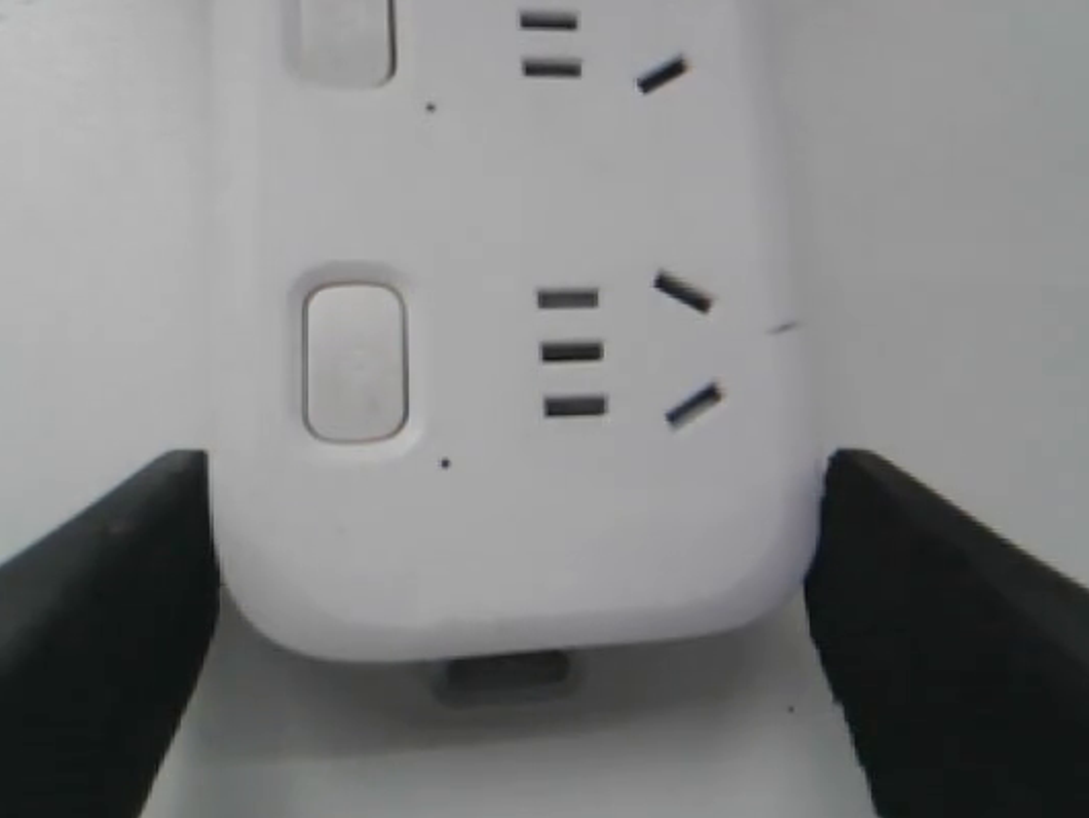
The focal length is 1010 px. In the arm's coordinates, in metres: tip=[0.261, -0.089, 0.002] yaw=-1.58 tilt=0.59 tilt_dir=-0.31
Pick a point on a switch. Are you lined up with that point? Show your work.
Switch: at (354, 319)
Where the gripper would land: (526, 565)
Error right in the image ≈ -0.021 m
Error up in the image ≈ 0.028 m
Image right, in the arm's axes = (cos(yaw), sin(yaw)) = (cos(-1.58), sin(-1.58)) = (-0.009, -1.000)
Image up, in the arm's axes = (-sin(yaw), cos(yaw)) = (1.000, -0.009)
Move = error right · image right + error up · image up = -0.021 · (-0.009, -1.000) + 0.028 · (1.000, -0.009) = (0.028, 0.021) m
Target = tip + move = (0.261, -0.089) + (0.028, 0.021) = (0.289, -0.068) m
Distance to move = √(0.028² + 0.021²) = 0.035 m
Lined up (within 0.02 m)? 0.035 ≥ 0.02, so no
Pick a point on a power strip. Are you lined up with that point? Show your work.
Power strip: at (512, 418)
Where the gripper would land: (526, 565)
Error right in the image ≈ -0.003 m
Error up in the image ≈ 0.017 m
Image right, in the arm's axes = (cos(yaw), sin(yaw)) = (cos(-1.58), sin(-1.58)) = (-0.009, -1.000)
Image up, in the arm's axes = (-sin(yaw), cos(yaw)) = (1.000, -0.009)
Move = error right · image right + error up · image up = -0.003 · (-0.009, -1.000) + 0.017 · (1.000, -0.009) = (0.017, 0.003) m
Target = tip + move = (0.261, -0.089) + (0.017, 0.003) = (0.278, -0.086) m
Distance to move = √(0.017² + 0.003²) = 0.017 m
Lined up (within 0.02 m)? 0.017 < 0.02, so yes
